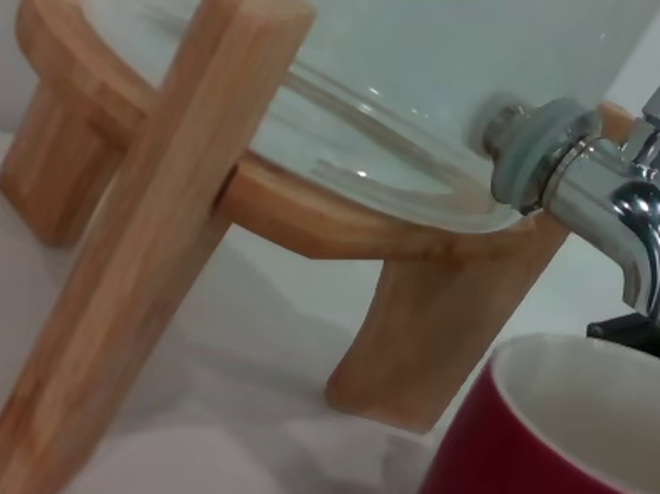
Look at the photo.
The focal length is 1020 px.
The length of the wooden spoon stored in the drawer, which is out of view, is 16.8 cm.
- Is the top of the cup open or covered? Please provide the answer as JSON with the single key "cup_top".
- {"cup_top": "open"}
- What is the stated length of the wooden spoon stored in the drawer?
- The stated length of the wooden spoon is 16.8 cm.
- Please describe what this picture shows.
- The picture shows a tilted, close-up view of a glass dispenser with a metal tap, resting on a wooden stand on a pale surface, with part of a red cup near the tap.
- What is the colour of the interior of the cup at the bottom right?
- The interior of the cup is white.
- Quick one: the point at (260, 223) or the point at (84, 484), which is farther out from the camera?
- the point at (84, 484)
